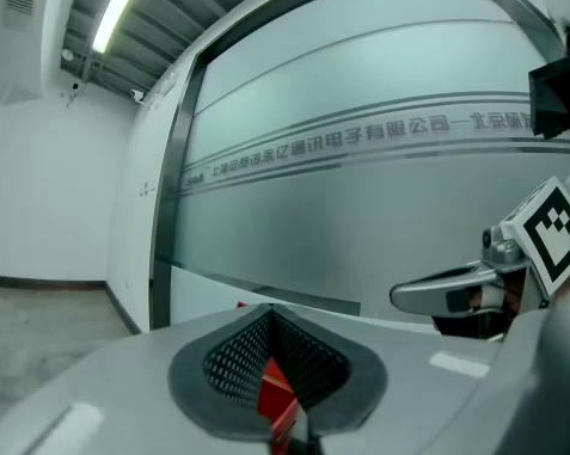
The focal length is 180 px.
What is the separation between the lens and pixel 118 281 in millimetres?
1299

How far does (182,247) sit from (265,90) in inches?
34.59

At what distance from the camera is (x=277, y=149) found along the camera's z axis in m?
0.621

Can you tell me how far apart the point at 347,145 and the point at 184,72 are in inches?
66.46

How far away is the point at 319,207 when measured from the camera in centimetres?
53.1

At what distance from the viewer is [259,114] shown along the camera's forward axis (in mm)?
682

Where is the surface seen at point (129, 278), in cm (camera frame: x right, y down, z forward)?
(-123.6, 44.0, 113.5)

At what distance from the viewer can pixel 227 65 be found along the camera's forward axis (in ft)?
2.871

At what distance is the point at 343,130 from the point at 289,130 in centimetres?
19.8

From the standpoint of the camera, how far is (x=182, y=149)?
97.0cm

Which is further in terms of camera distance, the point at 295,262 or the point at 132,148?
the point at 132,148

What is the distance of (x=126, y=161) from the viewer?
1.579 m

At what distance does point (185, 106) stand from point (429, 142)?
1332 mm

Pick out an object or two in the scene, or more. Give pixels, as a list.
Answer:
- red box (275, 393)

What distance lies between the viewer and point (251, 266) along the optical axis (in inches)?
24.81

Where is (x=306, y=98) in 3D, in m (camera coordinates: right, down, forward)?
(0.089, -0.479, 0.580)
